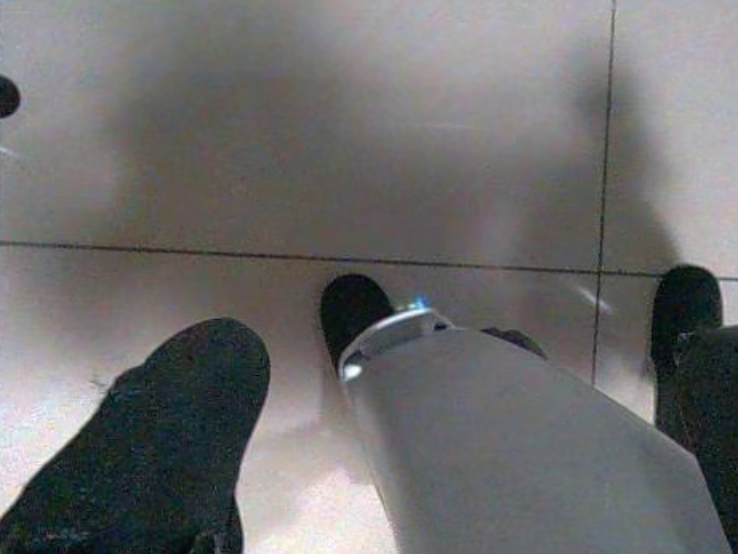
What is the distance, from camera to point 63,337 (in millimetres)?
574

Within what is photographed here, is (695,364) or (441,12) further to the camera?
(441,12)

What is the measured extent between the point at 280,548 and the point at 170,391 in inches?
22.36

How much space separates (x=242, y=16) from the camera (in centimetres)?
56.9

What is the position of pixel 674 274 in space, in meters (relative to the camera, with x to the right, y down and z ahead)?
(0.293, -0.002, 0.605)

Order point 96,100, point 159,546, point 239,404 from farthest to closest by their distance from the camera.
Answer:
point 96,100, point 239,404, point 159,546

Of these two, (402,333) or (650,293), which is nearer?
(402,333)

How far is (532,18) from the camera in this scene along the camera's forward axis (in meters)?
0.592

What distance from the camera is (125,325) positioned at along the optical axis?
1.887 feet

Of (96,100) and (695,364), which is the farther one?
(96,100)

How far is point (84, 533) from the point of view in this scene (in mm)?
58

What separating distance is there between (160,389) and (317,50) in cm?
54.1

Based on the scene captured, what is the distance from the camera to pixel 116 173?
566 millimetres

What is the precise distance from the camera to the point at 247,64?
571 mm

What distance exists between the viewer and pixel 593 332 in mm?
607

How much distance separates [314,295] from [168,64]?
228mm

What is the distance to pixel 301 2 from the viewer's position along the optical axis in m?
0.574

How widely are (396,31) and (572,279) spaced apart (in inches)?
10.89

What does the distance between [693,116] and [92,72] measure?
21.31 inches

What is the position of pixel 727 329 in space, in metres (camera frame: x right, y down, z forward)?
(0.054, 0.008, 0.094)

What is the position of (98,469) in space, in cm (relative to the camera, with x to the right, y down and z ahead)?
(-2.6, 1.9, 6.5)

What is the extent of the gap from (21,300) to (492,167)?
42.4 cm

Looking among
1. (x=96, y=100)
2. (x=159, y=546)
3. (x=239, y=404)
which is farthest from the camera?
(x=96, y=100)
